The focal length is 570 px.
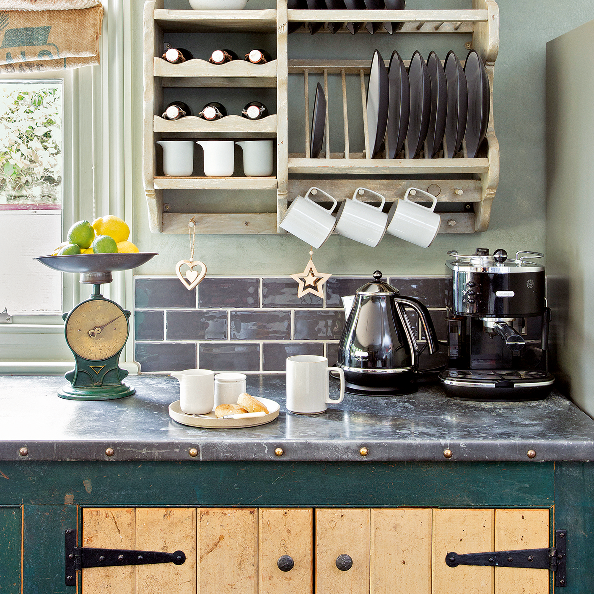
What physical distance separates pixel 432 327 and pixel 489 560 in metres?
0.59

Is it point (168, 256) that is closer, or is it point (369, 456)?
point (369, 456)

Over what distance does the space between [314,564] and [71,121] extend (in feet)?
4.88

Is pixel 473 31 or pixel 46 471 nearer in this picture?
pixel 46 471

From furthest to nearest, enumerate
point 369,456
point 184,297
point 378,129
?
point 184,297 → point 378,129 → point 369,456

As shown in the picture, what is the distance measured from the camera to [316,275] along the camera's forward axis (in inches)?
66.7

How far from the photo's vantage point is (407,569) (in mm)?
1166

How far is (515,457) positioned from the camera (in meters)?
1.16

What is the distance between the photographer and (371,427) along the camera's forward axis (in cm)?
125

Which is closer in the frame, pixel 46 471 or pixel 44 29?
pixel 46 471

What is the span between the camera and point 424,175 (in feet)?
5.59

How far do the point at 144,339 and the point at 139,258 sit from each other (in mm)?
383

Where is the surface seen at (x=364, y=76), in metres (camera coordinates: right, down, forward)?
(0.21, -0.68, 1.75)

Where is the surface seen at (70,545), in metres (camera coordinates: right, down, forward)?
(-0.47, 0.51, 1.18)

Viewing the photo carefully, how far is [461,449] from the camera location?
3.80ft

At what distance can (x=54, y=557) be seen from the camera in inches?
46.5

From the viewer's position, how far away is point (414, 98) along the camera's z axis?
61.0 inches

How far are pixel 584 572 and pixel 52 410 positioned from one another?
125cm

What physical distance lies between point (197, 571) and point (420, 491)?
486 millimetres

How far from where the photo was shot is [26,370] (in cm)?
179

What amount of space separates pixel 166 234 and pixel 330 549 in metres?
1.05

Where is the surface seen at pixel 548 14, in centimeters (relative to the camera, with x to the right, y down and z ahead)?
(76, -85, 173)

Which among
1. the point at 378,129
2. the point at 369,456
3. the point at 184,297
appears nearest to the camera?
the point at 369,456
